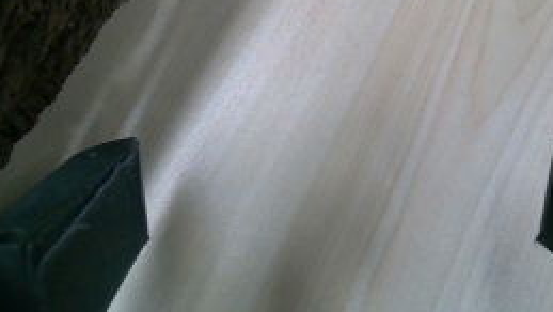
the spot at pixel 368,180 observed depth ... 5.2 inches
range to the spot at pixel 197,86 ... 5.2 inches
the spot at pixel 30,103 ↔ the spot at pixel 161,127 distance ... 1.3 inches
the spot at pixel 368,180–the spot at pixel 515,75 distance ... 2.3 inches
range the spot at pixel 197,86 to the spot at pixel 167,204 ... 1.3 inches
measured depth of the spot at pixel 167,204 ... 5.0 inches
camera-to-spot at pixel 161,127 distance ... 5.1 inches
